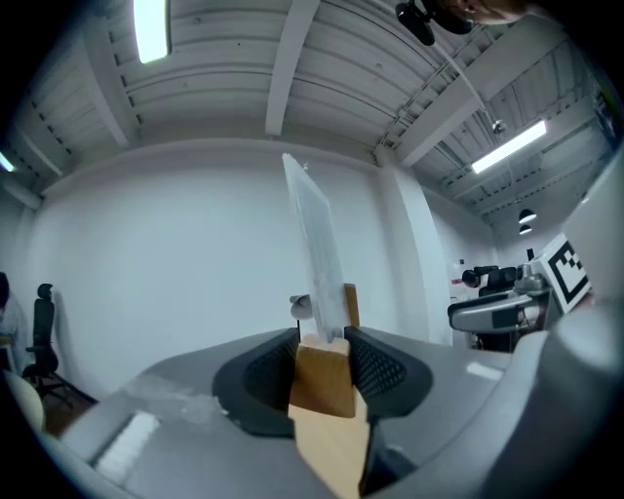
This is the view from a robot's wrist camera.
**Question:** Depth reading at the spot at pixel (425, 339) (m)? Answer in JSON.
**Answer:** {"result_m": 1.03}

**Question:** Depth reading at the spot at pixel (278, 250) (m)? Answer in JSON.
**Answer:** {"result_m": 1.05}

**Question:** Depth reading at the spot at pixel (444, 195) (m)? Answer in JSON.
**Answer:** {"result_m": 2.11}

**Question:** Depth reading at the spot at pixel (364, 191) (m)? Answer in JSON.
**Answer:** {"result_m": 1.50}

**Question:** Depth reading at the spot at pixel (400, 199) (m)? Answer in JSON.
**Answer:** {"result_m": 1.37}

